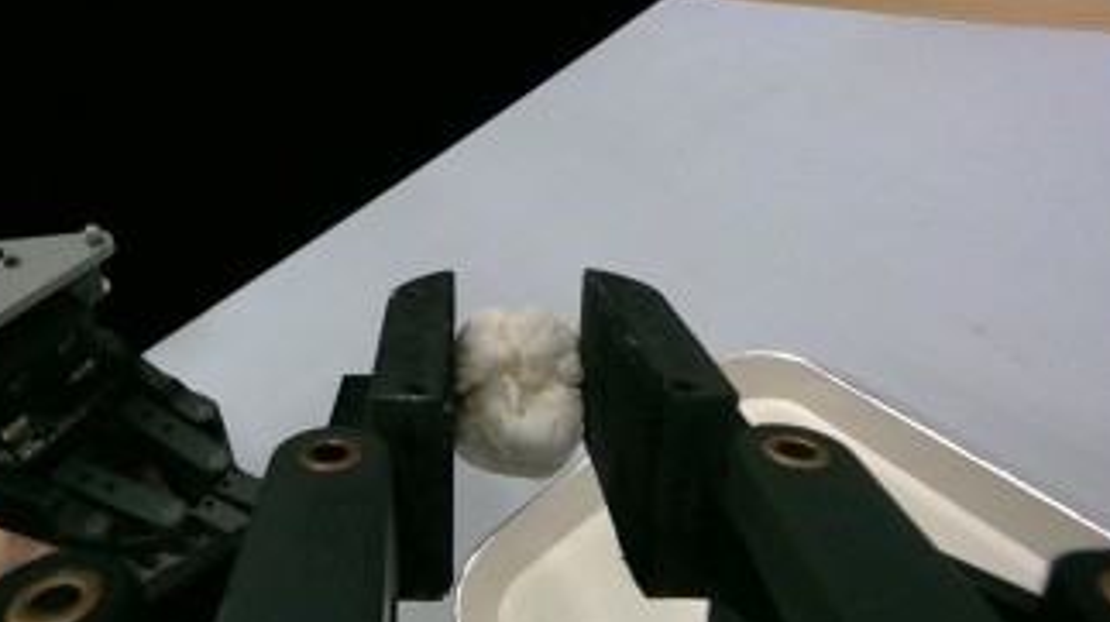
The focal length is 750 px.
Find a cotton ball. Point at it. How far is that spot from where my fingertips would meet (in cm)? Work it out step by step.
Where the fingertips would meet: at (514, 328), depth ≈ 11.2 cm
Cotton ball: at (520, 369), depth ≈ 9.1 cm
Forward = object depth − fingertip depth = 9.1 − 11.2 = -2.1 cm
Right of the fingertips ≈ -0.1 cm
Down from the fingertips ≈ 0.4 cm
Distance = √(forward² + right² + down²) = √((-2.1)² + (-0.1)² + 0.4²) = 2.1 cm
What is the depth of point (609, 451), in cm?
8.5
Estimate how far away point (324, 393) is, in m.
0.403
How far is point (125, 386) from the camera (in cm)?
23.8
